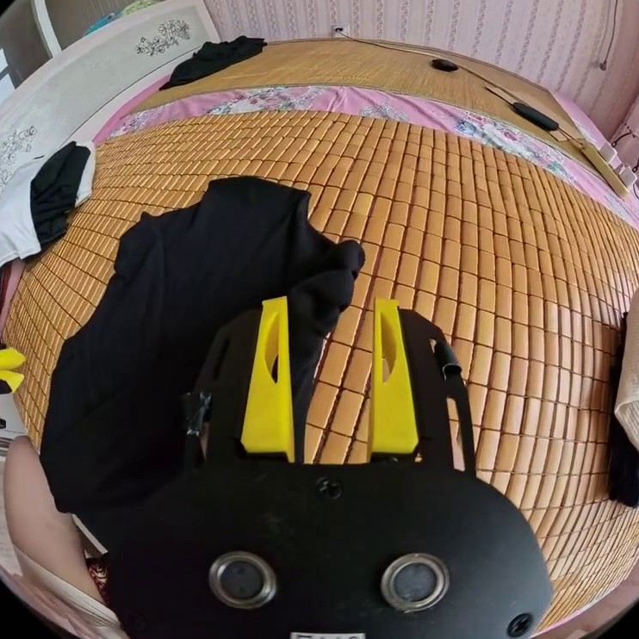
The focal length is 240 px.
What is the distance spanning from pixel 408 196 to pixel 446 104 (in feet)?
1.222

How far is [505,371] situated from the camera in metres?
0.191

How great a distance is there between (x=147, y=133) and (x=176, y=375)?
0.705 meters

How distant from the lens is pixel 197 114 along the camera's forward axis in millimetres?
437

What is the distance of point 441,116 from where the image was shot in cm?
33.5

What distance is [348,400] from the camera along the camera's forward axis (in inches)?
7.94

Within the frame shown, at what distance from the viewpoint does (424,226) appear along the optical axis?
251 millimetres

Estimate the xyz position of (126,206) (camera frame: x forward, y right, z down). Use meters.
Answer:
(0.337, -0.369, -0.202)

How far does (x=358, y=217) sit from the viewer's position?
262 millimetres

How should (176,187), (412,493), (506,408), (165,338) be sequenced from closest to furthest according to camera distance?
(412,493)
(506,408)
(165,338)
(176,187)

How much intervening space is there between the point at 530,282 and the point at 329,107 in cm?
47.7

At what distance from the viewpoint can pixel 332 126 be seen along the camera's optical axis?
339 millimetres

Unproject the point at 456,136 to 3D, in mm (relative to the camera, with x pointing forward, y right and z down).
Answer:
(308, 245, -324)

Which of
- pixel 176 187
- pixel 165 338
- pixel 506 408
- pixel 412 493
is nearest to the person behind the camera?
pixel 412 493

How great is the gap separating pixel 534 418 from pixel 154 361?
1.318ft

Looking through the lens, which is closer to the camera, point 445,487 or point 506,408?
point 445,487

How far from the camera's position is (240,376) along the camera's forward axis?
0.079 m

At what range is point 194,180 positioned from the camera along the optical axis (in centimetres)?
33.0

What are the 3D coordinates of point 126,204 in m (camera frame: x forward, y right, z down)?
(0.339, -0.371, -0.207)

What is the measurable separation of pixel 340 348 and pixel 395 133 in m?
0.370

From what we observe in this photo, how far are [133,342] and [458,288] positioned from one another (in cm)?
37.3

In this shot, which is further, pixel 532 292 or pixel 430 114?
pixel 430 114

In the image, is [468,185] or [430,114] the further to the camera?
[430,114]
